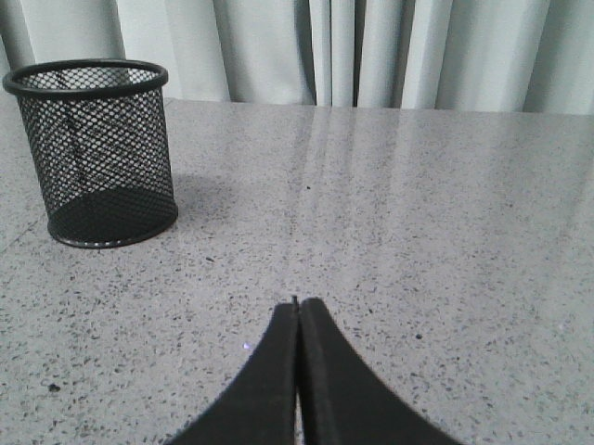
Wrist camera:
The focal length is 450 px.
Which of point (393, 388) and point (279, 40) is at the greater distance from the camera? Answer in a sentence.
The farther one is point (279, 40).
Estimate the camera's range to point (160, 22). Tell me briefly.
Maybe 56 cm.
Please compare point (182, 224) and point (519, 99) and say which is nearer to the camera. Answer in a sentence.
Point (182, 224) is nearer the lens.
Not the pixel distance, the real one: how far is point (229, 30) from point (393, 388)? Tell me briefly.
Close to 52 cm.
